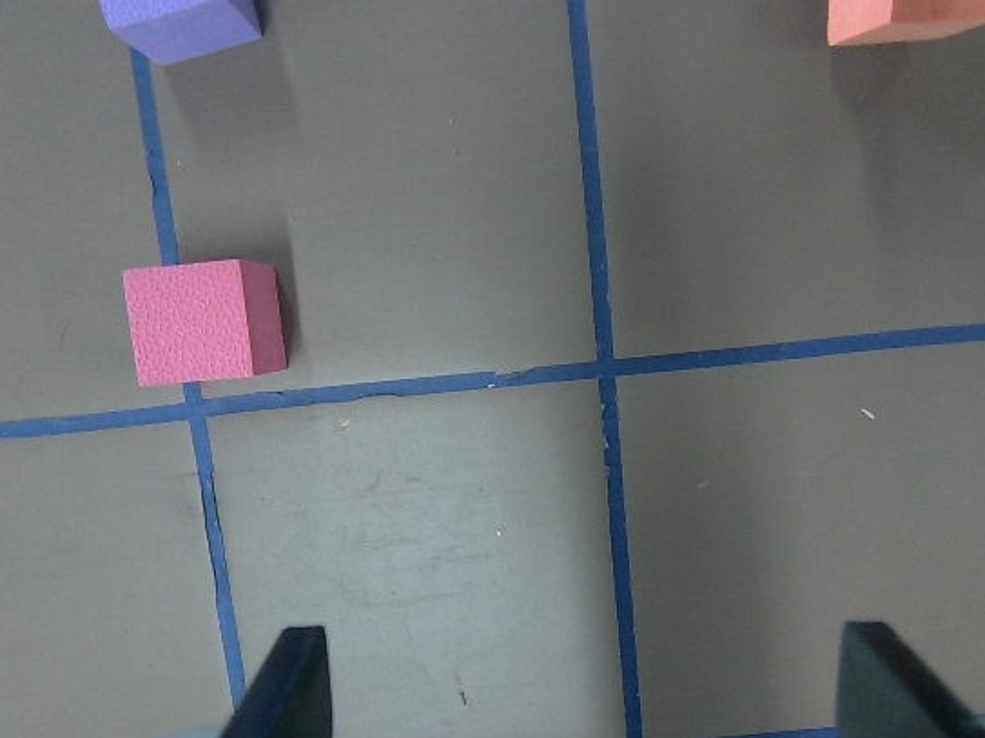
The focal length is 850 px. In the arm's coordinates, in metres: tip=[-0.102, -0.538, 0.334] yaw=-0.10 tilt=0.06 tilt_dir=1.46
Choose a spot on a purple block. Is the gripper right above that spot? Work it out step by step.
Purple block: pixel (171, 31)
Where the gripper would land: (556, 417)
Error right in the picture: about -0.190 m
Error up in the picture: about 0.204 m
Picture right, in the arm's axes = (cos(yaw), sin(yaw)) = (cos(-0.10), sin(-0.10)) = (0.995, -0.100)
Picture up, in the arm's axes = (-sin(yaw), cos(yaw)) = (0.100, 0.995)
Move = error right * picture right + error up * picture up = -0.190 * (0.995, -0.100) + 0.204 * (0.100, 0.995) = (-0.169, 0.222) m
Target = tip + move = (-0.102, -0.538) + (-0.169, 0.222) = (-0.271, -0.316) m
Length of the move = sqrt((-0.169)^2 + 0.222^2) = 0.279 m
Lined up (within 0.02 m)? 0.279 >= 0.02, so no
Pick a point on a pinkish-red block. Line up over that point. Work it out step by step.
Pinkish-red block: pixel (204, 318)
Where the gripper would land: (556, 417)
Error right in the picture: about -0.177 m
Error up in the picture: about 0.062 m
Picture right, in the arm's axes = (cos(yaw), sin(yaw)) = (cos(-0.10), sin(-0.10)) = (0.995, -0.100)
Picture up, in the arm's axes = (-sin(yaw), cos(yaw)) = (0.100, 0.995)
Move = error right * picture right + error up * picture up = -0.177 * (0.995, -0.100) + 0.062 * (0.100, 0.995) = (-0.170, 0.079) m
Target = tip + move = (-0.102, -0.538) + (-0.170, 0.079) = (-0.272, -0.459) m
Length of the move = sqrt((-0.170)^2 + 0.079^2) = 0.187 m
Already lined up (within 0.02 m)? 0.187 >= 0.02, so no
